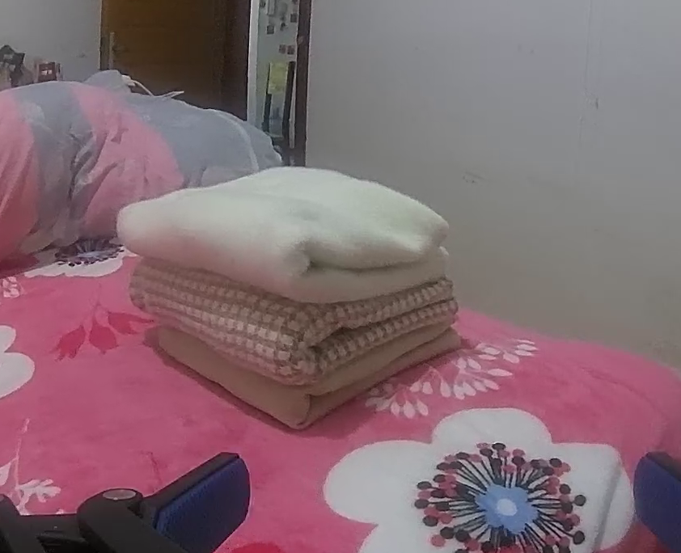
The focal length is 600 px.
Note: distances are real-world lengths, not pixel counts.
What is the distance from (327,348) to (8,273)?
63.6 centimetres

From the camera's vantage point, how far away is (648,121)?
43.58 inches

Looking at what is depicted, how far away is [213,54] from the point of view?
101.87 inches

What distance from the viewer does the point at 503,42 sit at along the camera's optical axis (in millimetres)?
1379

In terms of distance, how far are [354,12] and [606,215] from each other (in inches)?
43.13

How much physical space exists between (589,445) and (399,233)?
242 mm

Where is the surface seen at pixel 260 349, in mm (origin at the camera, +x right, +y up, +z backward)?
(-63, -56, -466)

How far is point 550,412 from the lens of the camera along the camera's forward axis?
18.78 inches

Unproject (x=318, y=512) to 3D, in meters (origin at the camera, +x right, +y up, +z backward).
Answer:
(-0.018, -0.156, -0.383)

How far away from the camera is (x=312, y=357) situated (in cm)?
47.7

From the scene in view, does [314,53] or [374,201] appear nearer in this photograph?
[374,201]

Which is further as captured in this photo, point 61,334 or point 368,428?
point 61,334

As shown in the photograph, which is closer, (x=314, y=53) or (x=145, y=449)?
(x=145, y=449)

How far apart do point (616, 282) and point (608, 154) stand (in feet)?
0.951

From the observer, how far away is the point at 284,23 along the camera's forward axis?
9.370ft

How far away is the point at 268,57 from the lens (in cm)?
300.9

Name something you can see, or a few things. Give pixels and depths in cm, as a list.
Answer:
- pink flowered bed (69, 399): 53.4 cm

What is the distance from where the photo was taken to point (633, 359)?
542 millimetres
